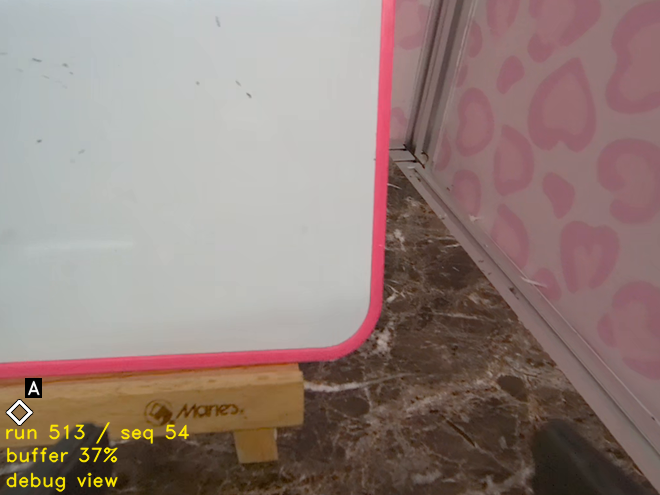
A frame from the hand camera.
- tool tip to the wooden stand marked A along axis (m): 0.05
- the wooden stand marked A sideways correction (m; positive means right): -0.11
